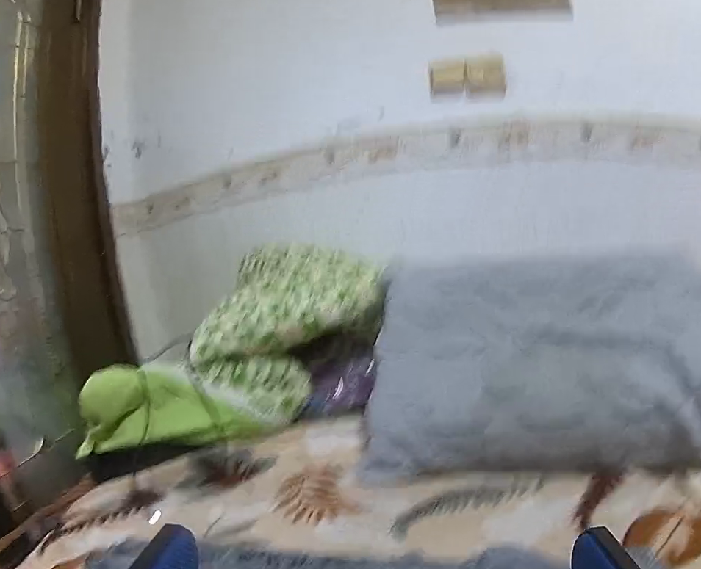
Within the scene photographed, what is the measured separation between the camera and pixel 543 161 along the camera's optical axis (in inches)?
37.24

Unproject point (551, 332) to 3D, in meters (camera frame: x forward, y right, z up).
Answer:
(0.633, 0.302, -0.062)

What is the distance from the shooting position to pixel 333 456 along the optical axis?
70.6 centimetres

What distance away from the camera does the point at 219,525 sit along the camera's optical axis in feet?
1.812

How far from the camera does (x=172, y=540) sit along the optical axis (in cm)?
9.0

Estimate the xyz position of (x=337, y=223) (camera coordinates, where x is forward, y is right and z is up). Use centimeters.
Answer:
(112.9, -3.3, 15.4)

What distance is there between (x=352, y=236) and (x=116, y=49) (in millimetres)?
1082

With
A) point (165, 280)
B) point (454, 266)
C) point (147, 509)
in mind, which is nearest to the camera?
point (147, 509)

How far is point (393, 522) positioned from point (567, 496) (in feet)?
0.791

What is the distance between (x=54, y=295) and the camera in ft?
3.485

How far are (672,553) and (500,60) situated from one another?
102.7 centimetres

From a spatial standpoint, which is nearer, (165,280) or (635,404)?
(635,404)

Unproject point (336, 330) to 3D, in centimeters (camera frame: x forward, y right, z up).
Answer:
(92.2, -2.8, -9.4)

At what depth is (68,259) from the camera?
1122 millimetres

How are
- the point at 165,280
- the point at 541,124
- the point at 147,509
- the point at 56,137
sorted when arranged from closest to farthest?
the point at 147,509 → the point at 541,124 → the point at 56,137 → the point at 165,280

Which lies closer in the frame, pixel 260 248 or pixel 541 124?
pixel 541 124

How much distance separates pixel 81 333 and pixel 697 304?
1.444m

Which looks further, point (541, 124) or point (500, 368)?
point (541, 124)

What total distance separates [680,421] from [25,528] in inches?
40.71

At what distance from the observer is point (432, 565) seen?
0.428 meters

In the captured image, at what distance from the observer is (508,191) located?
0.982 meters

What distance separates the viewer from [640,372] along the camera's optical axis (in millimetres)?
523

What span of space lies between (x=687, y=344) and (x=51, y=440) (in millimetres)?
1405
